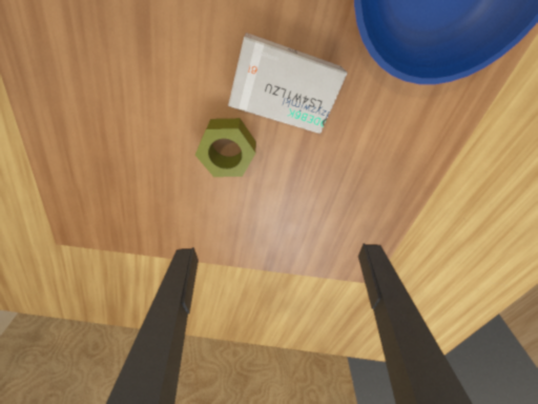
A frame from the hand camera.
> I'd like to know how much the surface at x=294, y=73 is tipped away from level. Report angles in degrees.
0
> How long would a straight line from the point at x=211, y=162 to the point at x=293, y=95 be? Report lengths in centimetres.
6.3
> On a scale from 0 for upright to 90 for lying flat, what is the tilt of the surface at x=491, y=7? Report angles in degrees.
48
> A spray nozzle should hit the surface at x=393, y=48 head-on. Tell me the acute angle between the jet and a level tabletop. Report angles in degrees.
39
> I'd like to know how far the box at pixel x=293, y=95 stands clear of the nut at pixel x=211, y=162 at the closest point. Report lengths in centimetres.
1.1
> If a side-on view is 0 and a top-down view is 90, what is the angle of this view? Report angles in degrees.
53
